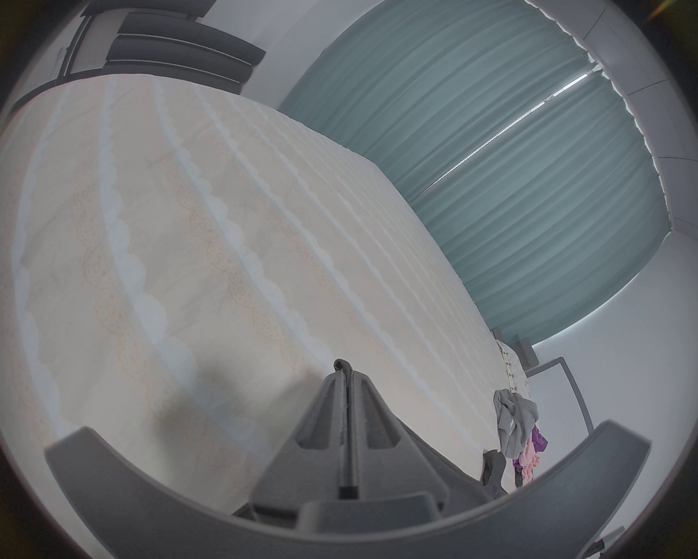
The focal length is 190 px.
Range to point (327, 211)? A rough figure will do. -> 26 centimeters
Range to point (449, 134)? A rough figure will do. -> 107 centimeters
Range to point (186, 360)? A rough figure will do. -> 8 centimeters
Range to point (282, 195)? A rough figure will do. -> 21 centimeters
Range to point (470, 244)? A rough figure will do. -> 130 centimeters
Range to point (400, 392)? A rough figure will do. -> 18 centimeters
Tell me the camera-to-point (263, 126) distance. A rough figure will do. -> 28 centimeters
